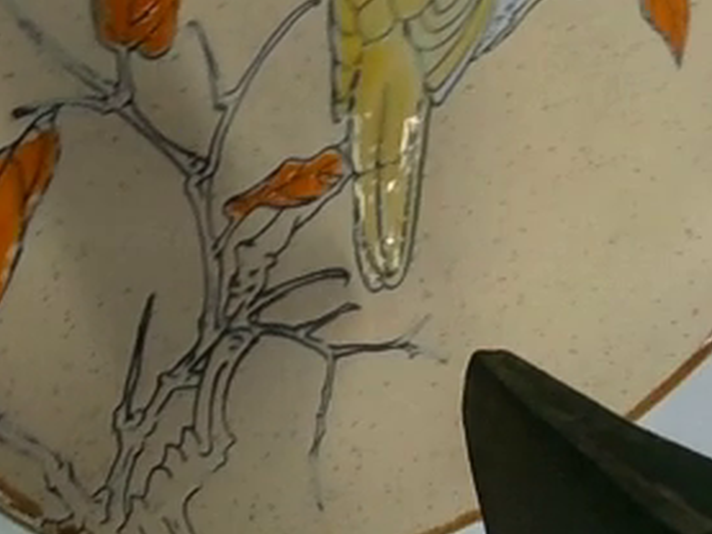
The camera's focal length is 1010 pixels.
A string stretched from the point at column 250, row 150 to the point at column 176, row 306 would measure 27 mm.
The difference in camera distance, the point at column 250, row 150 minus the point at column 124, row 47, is 21 mm.
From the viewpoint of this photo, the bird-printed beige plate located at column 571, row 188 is 194 mm away.
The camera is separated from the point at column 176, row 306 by 152 mm.
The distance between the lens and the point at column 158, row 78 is 132 mm.
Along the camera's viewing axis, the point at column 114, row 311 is 144 mm out.
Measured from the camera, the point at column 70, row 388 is 142 mm away.
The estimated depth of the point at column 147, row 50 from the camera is 129 mm.
